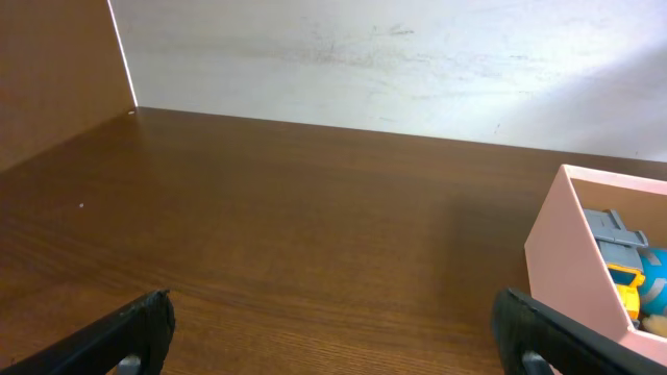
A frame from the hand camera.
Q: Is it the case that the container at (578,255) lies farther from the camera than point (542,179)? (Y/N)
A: N
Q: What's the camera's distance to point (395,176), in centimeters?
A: About 48.8 cm
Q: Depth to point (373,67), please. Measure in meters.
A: About 0.565 m
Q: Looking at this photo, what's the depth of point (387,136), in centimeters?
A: About 60.3 cm
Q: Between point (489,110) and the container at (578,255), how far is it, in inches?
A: About 14.9 in
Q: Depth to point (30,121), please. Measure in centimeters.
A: About 49.9 cm
